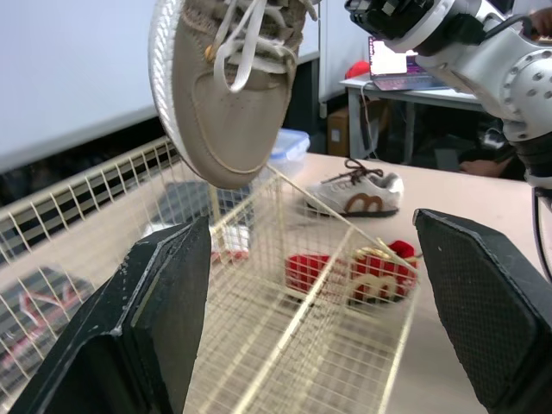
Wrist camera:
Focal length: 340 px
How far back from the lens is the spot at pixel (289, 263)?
about 16.1 in
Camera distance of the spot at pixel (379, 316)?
about 14.7 in
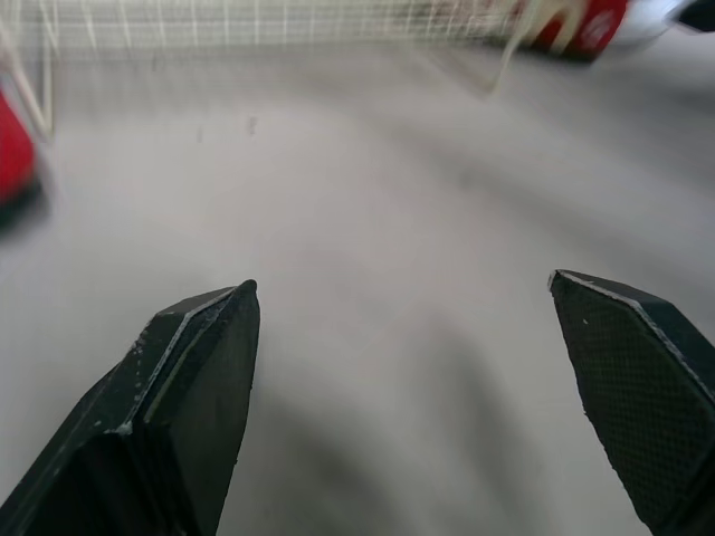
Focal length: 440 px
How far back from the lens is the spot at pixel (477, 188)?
about 7.1 in
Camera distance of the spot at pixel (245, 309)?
about 3.4 in
